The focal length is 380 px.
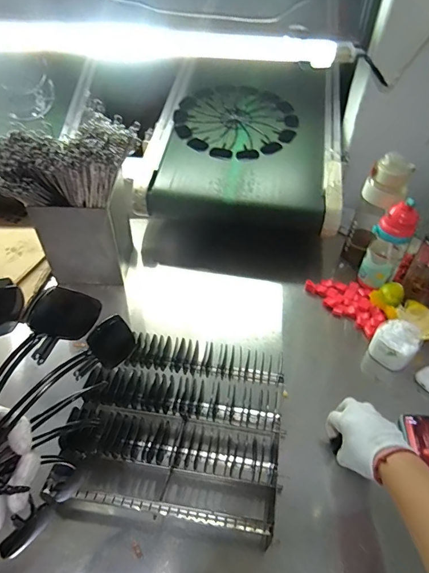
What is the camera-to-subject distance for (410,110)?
90.9cm

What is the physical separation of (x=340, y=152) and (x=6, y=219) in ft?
2.81

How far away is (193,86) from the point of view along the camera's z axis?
1137 mm

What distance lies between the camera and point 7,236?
0.94 meters

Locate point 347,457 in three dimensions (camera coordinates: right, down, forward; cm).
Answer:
(18.8, 24.1, 51.7)

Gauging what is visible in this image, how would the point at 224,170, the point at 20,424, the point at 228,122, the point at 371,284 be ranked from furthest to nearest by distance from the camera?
the point at 228,122 > the point at 224,170 > the point at 371,284 > the point at 20,424

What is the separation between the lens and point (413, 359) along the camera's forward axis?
2.311 ft

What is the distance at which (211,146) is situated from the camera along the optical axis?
39.21 inches

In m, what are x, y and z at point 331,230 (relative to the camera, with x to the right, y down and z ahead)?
(0.269, -0.128, 0.872)

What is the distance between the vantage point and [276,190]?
0.91 metres

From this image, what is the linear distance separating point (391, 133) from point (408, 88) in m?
0.10

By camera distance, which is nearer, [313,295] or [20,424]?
[20,424]

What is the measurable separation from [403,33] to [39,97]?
38.01 inches

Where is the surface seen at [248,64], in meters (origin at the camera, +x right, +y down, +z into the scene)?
(0.100, -0.641, 1.141)

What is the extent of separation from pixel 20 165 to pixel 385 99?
2.646 ft

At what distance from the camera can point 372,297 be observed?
0.80 m

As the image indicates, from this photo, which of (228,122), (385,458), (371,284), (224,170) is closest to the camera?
(385,458)

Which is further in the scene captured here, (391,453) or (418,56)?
(418,56)

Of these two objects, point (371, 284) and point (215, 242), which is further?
point (215, 242)

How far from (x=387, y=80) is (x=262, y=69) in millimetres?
392

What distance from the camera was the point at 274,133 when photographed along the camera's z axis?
1025mm

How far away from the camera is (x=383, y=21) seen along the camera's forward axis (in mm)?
832

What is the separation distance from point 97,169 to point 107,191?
0.182 ft
